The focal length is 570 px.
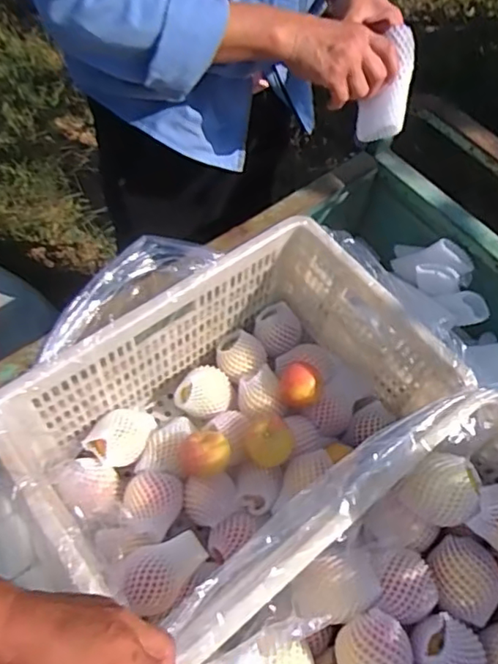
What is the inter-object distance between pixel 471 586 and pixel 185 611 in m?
0.377

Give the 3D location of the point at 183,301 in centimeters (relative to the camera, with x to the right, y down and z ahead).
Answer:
(-9.2, -4.3, 79.2)

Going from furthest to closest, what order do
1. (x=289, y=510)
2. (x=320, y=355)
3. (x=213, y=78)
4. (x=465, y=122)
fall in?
(x=320, y=355)
(x=465, y=122)
(x=213, y=78)
(x=289, y=510)

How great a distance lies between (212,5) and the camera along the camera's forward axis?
0.594 metres

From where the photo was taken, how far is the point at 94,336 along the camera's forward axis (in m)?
0.724

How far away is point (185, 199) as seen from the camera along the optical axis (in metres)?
0.894

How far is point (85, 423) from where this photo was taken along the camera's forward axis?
0.852m

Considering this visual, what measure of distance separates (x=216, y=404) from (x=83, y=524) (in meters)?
0.315

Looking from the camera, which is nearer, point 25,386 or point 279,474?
point 25,386

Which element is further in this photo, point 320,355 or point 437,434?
point 320,355

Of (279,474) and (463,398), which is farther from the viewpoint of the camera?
(279,474)

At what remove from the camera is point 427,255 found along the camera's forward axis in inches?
35.37

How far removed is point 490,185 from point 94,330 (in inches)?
50.51

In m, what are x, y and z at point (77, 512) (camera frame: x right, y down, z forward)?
(-0.197, 0.208, 0.656)

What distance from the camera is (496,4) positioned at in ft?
6.246

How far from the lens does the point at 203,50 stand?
60.3 cm

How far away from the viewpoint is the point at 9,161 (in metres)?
1.778

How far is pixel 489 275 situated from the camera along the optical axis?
0.889 metres

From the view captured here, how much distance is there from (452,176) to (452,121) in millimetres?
852

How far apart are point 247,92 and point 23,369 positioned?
0.469 m

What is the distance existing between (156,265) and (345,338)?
324 millimetres

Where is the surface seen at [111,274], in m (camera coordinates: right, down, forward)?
(-0.189, -0.079, 0.776)

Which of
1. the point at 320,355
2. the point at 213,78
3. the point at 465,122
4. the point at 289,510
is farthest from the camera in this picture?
the point at 320,355
